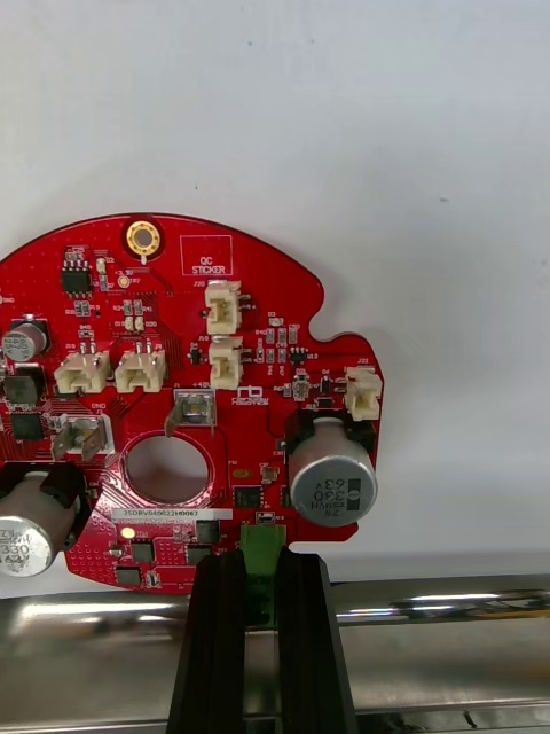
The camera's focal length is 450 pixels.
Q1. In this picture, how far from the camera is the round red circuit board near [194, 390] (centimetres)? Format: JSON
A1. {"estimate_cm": 9.3}

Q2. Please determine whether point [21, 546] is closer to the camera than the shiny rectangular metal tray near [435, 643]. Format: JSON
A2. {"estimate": true}

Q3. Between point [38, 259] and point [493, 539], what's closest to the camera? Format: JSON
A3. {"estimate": "point [38, 259]"}

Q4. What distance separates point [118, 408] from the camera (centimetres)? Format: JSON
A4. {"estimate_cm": 9.4}

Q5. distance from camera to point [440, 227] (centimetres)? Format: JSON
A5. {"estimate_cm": 9.8}

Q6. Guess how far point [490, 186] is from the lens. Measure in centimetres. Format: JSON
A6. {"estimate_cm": 9.5}

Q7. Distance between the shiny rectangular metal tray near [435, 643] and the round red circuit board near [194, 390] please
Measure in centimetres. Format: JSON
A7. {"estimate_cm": 10.5}

